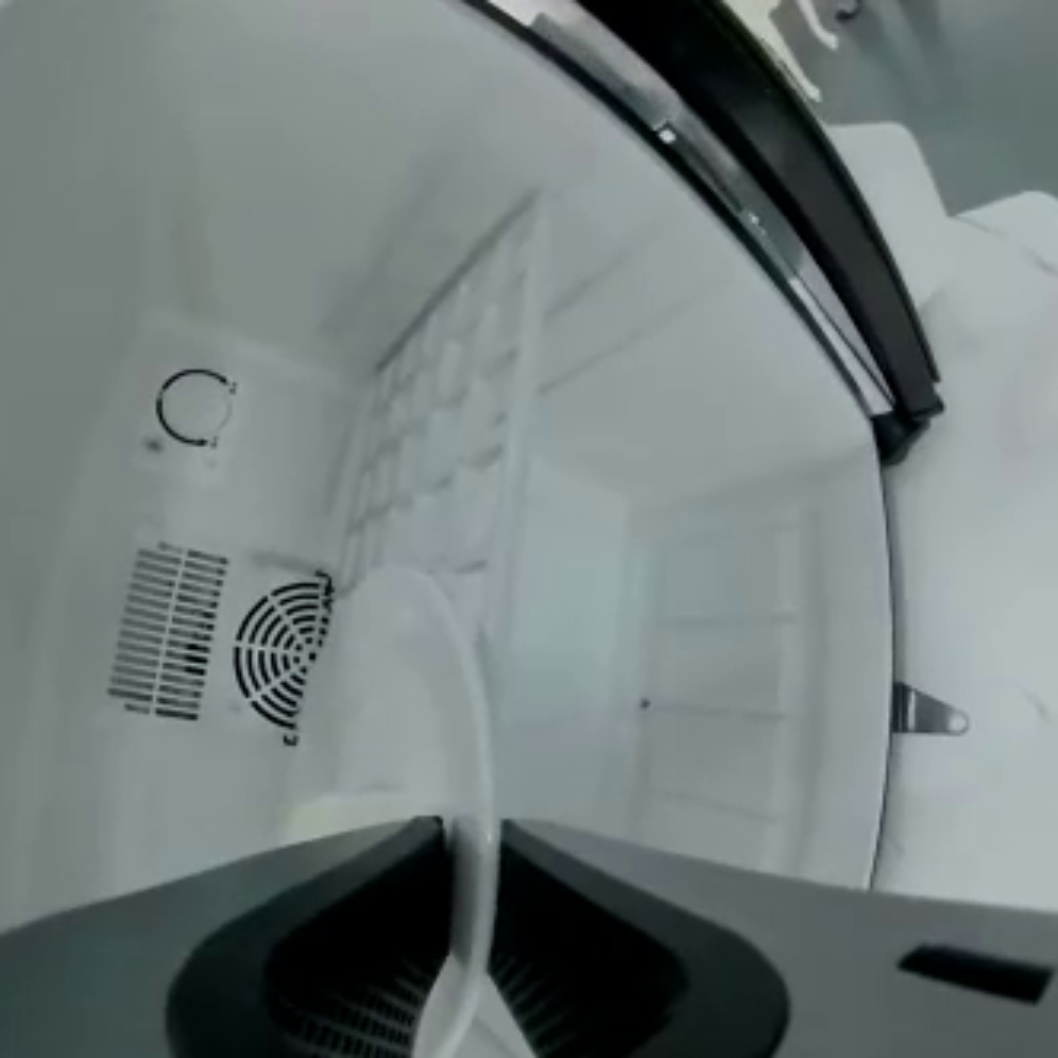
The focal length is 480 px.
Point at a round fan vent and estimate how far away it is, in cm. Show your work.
Pixel: (285, 638)
Opposite edges: (258, 711), (296, 582)
Size in the image = sqrt((296 - 258)**2 + (711 - 582)**2) = 134 px
Actual size ~ 6.8 cm
Depth = focal length * actual size / size in the image = 480 * 6.8 / 134 = 24.4 cm
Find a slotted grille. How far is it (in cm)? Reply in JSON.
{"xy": [170, 626], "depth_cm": 21.0}
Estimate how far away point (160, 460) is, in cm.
21.3
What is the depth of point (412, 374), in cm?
21.4
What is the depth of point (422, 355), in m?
0.209
